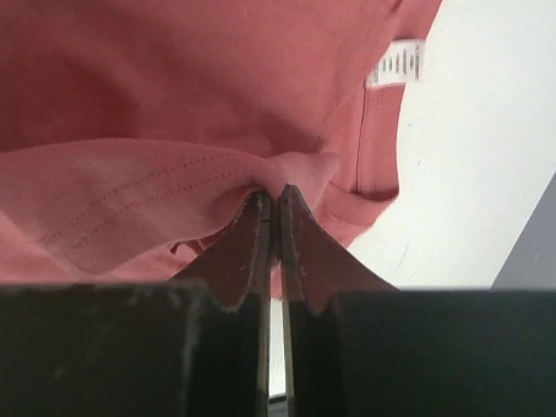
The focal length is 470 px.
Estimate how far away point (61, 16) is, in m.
0.202
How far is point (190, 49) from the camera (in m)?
0.228
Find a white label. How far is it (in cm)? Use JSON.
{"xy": [396, 65], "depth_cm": 27.4}
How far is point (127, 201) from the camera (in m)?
0.148
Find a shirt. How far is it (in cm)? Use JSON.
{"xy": [131, 21], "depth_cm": 21.3}
